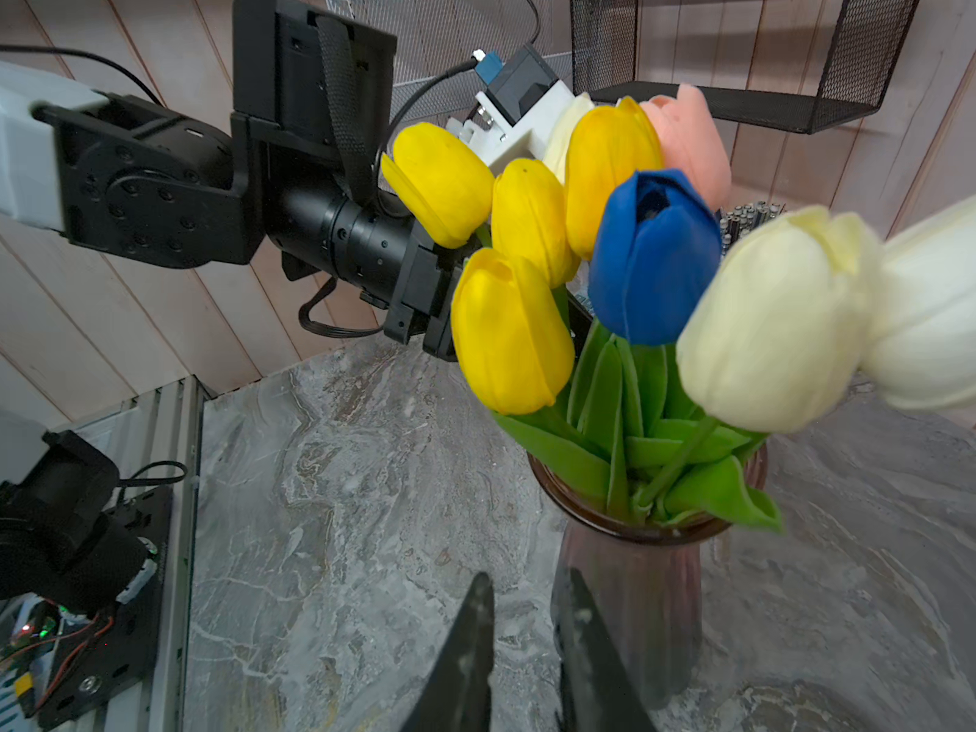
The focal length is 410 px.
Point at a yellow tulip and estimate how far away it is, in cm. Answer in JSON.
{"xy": [438, 176], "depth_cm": 15.2}
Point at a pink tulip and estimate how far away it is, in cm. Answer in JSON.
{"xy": [682, 120], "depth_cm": 14.0}
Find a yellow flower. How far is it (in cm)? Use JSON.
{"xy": [612, 141], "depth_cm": 12.1}
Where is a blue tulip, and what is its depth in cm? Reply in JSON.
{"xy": [657, 247], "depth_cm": 9.0}
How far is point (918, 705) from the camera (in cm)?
26.2
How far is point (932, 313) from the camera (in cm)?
7.6
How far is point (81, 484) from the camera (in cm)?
30.5
